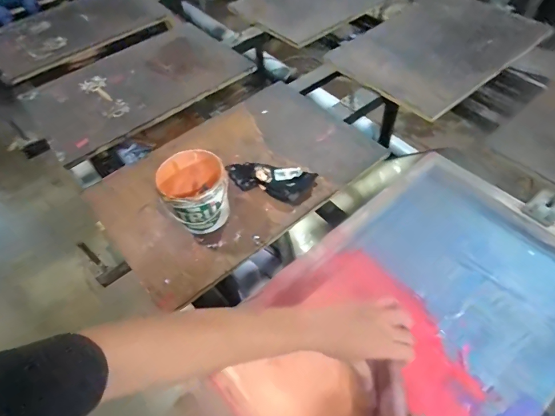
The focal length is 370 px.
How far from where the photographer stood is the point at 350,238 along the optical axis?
27.01 inches

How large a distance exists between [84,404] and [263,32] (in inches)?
50.08

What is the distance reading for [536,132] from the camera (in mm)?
863

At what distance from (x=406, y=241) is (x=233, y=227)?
34.2cm

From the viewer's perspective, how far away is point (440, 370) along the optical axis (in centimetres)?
55.6

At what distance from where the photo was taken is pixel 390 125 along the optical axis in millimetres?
1800

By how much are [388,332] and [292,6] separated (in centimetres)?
154.1

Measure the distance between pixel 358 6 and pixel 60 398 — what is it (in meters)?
1.752

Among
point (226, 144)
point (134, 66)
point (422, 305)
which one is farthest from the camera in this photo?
point (134, 66)

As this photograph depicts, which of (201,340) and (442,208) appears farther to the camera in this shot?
(442,208)

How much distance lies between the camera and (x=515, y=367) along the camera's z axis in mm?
552

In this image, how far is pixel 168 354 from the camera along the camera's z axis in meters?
0.374

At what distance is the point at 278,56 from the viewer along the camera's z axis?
94.89 inches

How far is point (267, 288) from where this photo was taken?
0.639 m

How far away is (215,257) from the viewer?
0.716m

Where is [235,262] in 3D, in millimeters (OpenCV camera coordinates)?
(-82, 104, 704)

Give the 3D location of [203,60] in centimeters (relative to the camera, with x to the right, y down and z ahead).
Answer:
(-24.0, -47.9, 118.9)

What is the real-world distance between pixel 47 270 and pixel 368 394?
1796mm

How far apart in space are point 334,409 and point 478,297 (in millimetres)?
308

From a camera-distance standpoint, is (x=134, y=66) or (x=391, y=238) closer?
(x=391, y=238)

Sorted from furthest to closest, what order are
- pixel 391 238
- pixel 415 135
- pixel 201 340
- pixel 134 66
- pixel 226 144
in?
pixel 415 135, pixel 134 66, pixel 226 144, pixel 391 238, pixel 201 340

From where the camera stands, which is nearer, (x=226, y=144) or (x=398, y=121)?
(x=226, y=144)

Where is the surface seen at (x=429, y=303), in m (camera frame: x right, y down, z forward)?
(0.259, 0.163, 0.623)
